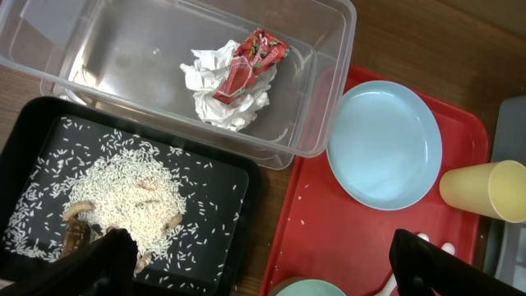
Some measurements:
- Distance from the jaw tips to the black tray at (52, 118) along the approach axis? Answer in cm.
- 22.2 centimeters forward.
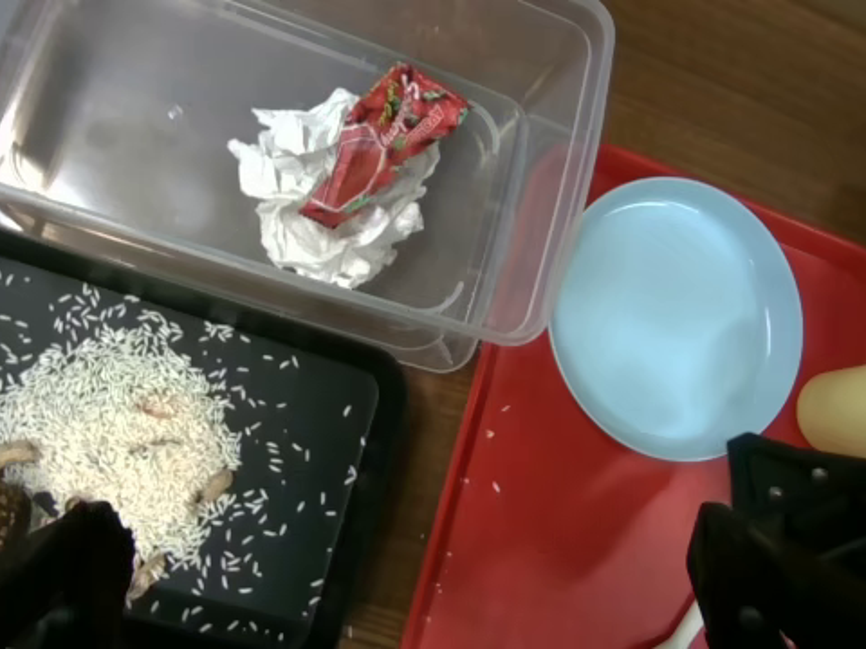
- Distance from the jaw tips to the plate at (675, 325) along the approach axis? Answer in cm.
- 28.4 centimeters forward.
